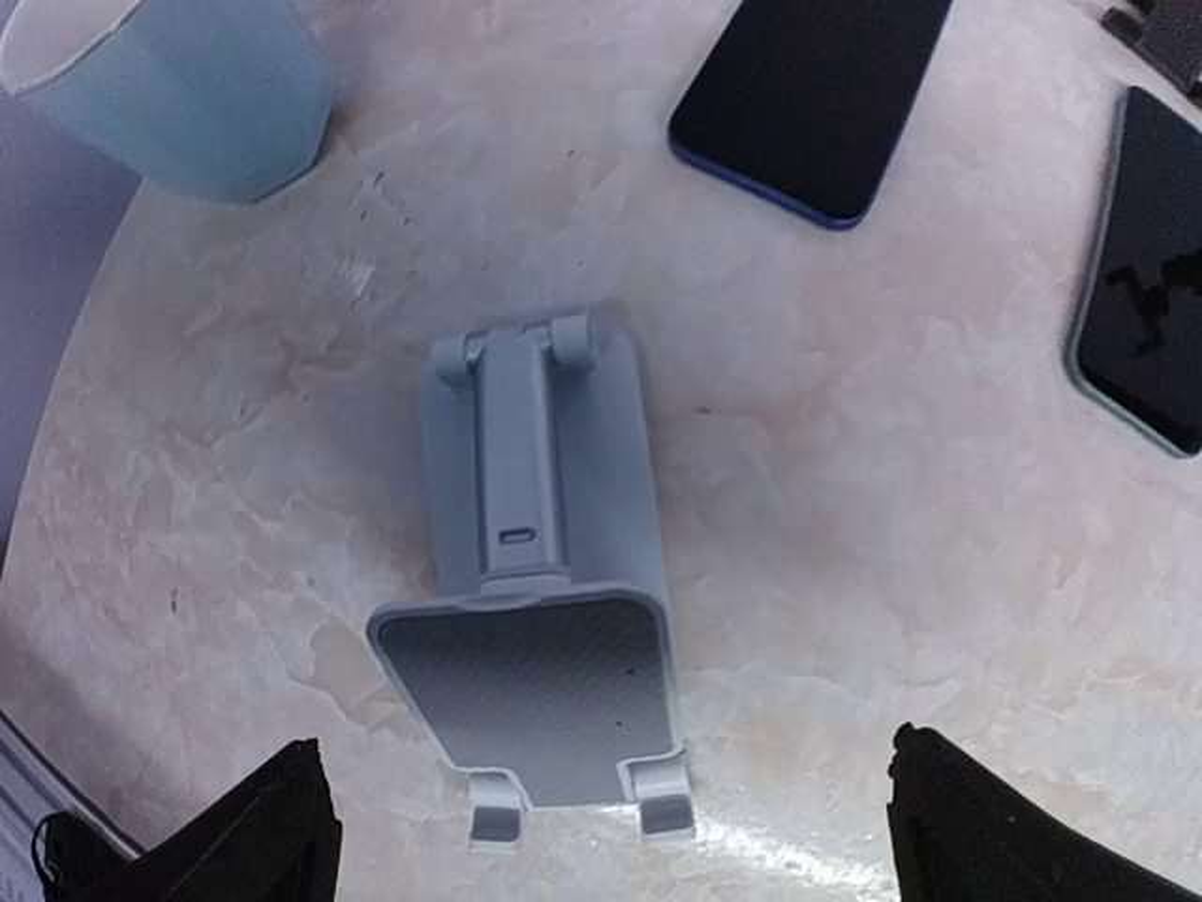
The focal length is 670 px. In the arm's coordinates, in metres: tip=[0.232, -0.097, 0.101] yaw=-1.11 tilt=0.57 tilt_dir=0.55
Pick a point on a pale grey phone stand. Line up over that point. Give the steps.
Pale grey phone stand: pixel (539, 677)
Where the gripper would land: (622, 698)
Gap right in the image ≈ -0.018 m
Gap up in the image ≈ 0.006 m
Image right, in the arm's axes = (cos(yaw), sin(yaw)) = (cos(-1.11), sin(-1.11)) = (0.445, -0.896)
Image up, in the arm's axes = (-sin(yaw), cos(yaw)) = (0.896, 0.445)
Move = gap right × image right + gap up × image up = -0.018 × (0.445, -0.896) + 0.006 × (0.896, 0.445) = (-0.003, 0.019) m
Goal = tip + move = (0.232, -0.097) + (-0.003, 0.019) = (0.229, -0.078) m
Length of the move = √((-0.003)² + 0.019²) = 0.019 m
Lined up before the move (within 0.02 m)? 0.019 < 0.02, so yes
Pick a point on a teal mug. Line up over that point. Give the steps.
Teal mug: pixel (207, 94)
Where the gripper would land: (622, 698)
Gap right in the image ≈ -0.112 m
Gap up in the image ≈ 0.157 m
Image right, in the arm's axes = (cos(yaw), sin(yaw)) = (cos(-1.11), sin(-1.11)) = (0.445, -0.896)
Image up, in the arm's axes = (-sin(yaw), cos(yaw)) = (0.896, 0.445)
Move = gap right × image right + gap up × image up = -0.112 × (0.445, -0.896) + 0.157 × (0.896, 0.445) = (0.091, 0.170) m
Goal = tip + move = (0.232, -0.097) + (0.091, 0.170) = (0.323, 0.073) m
Length of the move = √(0.091² + 0.170²) = 0.193 m
Lined up before the move (within 0.02 m)? 0.193 ≥ 0.02, so no
